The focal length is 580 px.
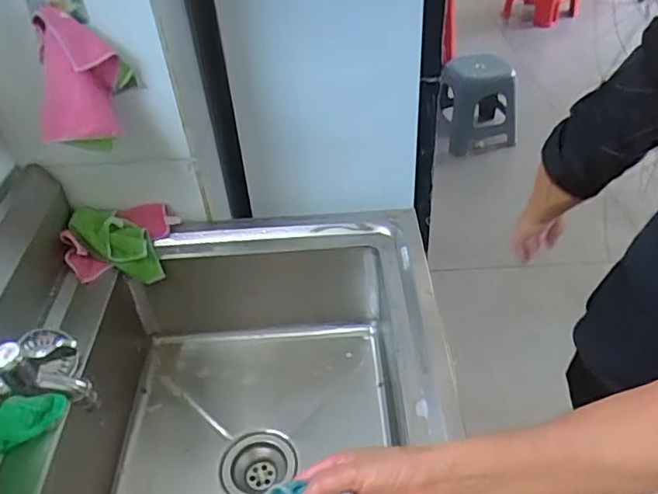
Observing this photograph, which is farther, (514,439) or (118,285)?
(118,285)

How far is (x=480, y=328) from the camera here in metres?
1.955

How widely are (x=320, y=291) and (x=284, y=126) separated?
0.349 m

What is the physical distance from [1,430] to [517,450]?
53.7 cm

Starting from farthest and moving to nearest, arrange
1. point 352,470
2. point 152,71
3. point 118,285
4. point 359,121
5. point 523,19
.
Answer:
point 523,19 > point 359,121 > point 118,285 > point 152,71 > point 352,470

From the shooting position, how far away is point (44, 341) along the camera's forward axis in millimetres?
717

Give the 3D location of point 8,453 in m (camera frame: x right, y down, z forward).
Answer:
(-0.356, 0.229, 0.641)

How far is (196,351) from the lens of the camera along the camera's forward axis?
0.967 metres

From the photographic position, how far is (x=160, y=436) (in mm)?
889

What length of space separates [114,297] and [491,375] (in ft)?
4.893

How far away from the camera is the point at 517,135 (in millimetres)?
2200

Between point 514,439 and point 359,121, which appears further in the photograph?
point 359,121

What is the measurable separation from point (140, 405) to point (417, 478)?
0.597m

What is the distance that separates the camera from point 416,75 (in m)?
1.102

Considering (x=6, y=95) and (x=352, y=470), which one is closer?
(x=352, y=470)

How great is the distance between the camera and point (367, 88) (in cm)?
105.7

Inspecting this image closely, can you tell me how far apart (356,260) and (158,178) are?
0.324 m

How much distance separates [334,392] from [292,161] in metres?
0.533

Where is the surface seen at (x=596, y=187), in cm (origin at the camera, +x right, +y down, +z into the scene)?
(35.1, -7.8, 75.8)

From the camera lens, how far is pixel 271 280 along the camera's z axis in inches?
35.04

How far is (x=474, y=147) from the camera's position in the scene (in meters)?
2.141

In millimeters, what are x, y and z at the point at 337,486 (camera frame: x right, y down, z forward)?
(7, 188, 453)

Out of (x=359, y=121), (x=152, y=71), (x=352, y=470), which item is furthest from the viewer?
(x=359, y=121)
